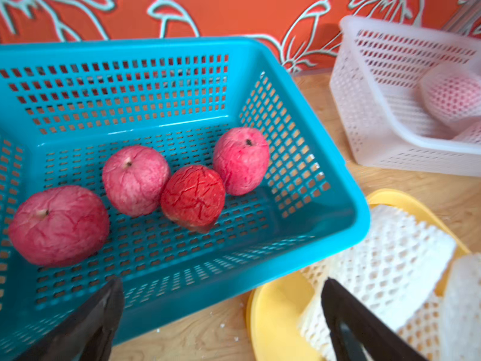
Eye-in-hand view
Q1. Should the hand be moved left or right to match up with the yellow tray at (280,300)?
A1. right

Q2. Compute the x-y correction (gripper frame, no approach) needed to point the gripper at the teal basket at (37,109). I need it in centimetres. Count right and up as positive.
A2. [-21.7, 4.5]

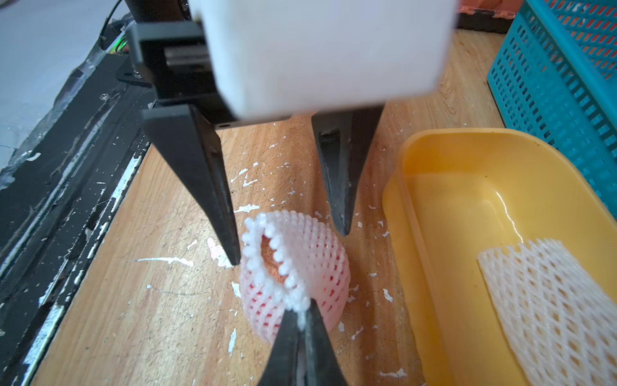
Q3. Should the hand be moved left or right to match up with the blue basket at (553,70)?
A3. right

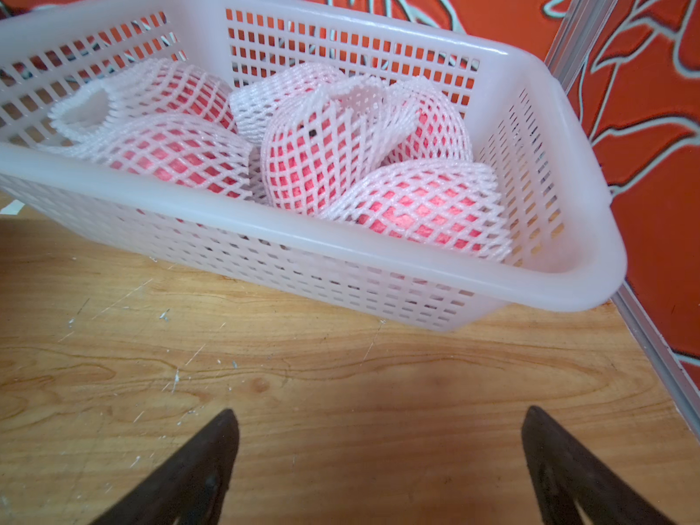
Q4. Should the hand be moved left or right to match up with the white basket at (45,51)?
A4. left

